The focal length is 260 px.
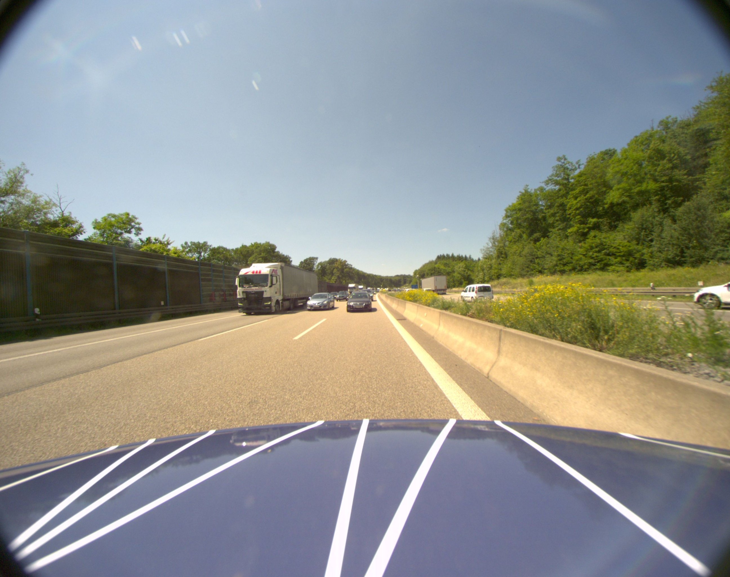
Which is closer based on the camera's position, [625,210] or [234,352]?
[234,352]

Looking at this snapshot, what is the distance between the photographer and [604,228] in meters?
34.1

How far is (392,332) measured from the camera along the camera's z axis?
9.67 metres

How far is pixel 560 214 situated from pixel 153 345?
185 feet

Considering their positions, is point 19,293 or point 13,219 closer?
point 19,293

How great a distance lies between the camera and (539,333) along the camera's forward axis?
3.56 meters

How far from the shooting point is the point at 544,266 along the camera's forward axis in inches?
1625

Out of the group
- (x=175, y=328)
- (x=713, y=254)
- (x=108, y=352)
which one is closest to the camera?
(x=108, y=352)

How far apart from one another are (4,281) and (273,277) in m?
11.7

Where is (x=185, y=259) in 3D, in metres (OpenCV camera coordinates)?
(-15.85, -2.80, 22.40)

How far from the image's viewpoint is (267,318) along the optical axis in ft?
56.1

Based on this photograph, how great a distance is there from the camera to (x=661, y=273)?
76.4 ft

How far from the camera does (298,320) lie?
1516 centimetres

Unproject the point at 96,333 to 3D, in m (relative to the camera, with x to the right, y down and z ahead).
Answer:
(-13.22, 2.06, 12.54)

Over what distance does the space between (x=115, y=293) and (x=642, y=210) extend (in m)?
47.5

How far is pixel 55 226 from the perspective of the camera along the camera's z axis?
1860 cm

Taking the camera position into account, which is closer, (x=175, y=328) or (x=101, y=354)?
(x=101, y=354)

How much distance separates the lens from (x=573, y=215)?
4324cm

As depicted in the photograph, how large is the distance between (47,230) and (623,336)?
29312mm

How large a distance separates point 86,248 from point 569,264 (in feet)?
162

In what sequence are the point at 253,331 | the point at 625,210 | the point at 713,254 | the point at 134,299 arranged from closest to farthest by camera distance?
the point at 253,331
the point at 134,299
the point at 713,254
the point at 625,210

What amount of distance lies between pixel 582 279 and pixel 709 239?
10014 millimetres

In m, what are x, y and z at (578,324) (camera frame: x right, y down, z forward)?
(2.55, 0.40, 3.08)
